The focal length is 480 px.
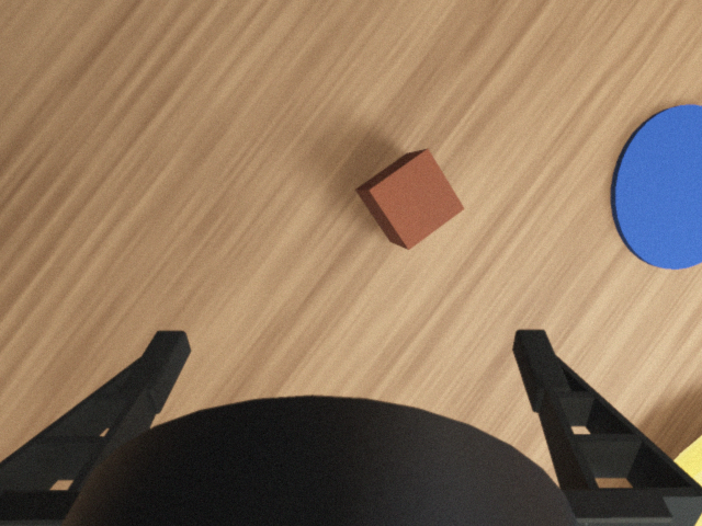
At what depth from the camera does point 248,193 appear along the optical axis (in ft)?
0.71

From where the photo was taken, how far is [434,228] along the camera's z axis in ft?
0.66

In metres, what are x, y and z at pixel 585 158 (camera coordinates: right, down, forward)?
(0.122, -0.054, 0.243)

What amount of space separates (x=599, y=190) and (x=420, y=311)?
0.380ft

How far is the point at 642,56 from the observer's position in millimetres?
240

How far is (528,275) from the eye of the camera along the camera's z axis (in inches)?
9.71

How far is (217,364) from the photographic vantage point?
0.736 ft

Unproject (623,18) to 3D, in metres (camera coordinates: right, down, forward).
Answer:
(0.138, -0.124, 0.235)

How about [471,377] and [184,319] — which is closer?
[184,319]

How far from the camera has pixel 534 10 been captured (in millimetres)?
226

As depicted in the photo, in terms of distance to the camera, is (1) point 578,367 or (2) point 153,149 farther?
(1) point 578,367

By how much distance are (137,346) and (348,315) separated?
0.09 m

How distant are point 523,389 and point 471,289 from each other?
0.217 feet

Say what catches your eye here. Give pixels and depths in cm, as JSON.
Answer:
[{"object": "coaster", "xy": [679, 186], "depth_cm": 25.1}, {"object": "cube", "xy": [410, 198], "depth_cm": 19.8}]

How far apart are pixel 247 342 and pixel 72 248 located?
8.1 cm

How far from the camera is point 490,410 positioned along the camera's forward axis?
10.03 inches

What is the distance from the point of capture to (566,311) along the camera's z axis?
254 mm
